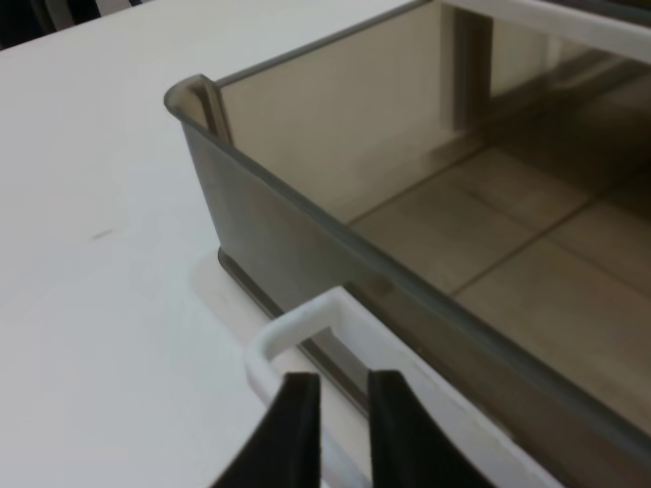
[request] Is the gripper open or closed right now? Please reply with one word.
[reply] Open
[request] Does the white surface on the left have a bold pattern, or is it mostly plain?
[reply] Mostly plain
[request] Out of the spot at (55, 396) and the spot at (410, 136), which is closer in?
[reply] The spot at (55, 396) is nearer the lens.
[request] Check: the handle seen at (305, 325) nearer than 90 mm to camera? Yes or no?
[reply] No.
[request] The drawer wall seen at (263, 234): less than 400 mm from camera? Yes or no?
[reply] Yes.
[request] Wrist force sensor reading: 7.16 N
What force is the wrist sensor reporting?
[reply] The wrist sensor is reporting a force of 7.16 N.
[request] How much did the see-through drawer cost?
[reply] Can't tell from the photo
